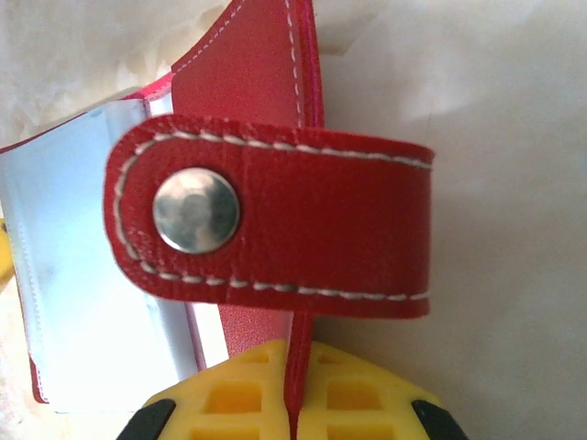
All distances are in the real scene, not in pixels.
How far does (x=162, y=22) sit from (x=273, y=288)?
0.327 ft

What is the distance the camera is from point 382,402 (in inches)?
2.56

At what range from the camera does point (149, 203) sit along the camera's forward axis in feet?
0.145

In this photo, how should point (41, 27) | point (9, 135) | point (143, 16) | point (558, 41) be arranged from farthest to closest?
point (9, 135) → point (41, 27) → point (143, 16) → point (558, 41)

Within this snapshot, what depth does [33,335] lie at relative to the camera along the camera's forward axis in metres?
0.130

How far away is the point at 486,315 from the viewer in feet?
0.232

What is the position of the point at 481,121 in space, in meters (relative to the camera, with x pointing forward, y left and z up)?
(0.066, -0.035, 0.019)

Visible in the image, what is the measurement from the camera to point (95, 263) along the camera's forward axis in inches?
4.58

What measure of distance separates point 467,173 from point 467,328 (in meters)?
0.031

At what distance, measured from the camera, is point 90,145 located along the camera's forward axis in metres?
0.114

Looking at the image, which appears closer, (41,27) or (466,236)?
(466,236)

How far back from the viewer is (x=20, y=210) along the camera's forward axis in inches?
5.01

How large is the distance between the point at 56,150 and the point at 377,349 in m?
0.118

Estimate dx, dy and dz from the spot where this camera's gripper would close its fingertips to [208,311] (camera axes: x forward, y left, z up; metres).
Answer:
(0.016, 0.026, 0.009)

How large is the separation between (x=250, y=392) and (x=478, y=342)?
0.153ft

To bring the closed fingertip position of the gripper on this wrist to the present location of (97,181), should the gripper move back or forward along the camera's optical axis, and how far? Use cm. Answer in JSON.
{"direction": "forward", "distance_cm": 2.0}

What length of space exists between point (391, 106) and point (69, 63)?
131 millimetres

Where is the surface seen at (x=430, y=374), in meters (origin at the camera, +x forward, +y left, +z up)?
(0.079, -0.030, -0.033)

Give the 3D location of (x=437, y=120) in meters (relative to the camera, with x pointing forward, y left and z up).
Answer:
(0.070, -0.028, 0.020)

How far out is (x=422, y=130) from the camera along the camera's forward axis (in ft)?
0.237

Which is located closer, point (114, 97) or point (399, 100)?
point (399, 100)

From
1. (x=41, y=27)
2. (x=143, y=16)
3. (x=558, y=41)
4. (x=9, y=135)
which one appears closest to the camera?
(x=558, y=41)

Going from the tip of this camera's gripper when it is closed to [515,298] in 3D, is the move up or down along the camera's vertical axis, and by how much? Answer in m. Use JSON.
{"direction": "up", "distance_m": 0.021}

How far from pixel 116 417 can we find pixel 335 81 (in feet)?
0.559

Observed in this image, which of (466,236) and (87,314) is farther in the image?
(87,314)

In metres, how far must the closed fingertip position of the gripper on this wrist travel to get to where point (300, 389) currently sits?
0.032

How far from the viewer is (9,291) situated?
0.211m
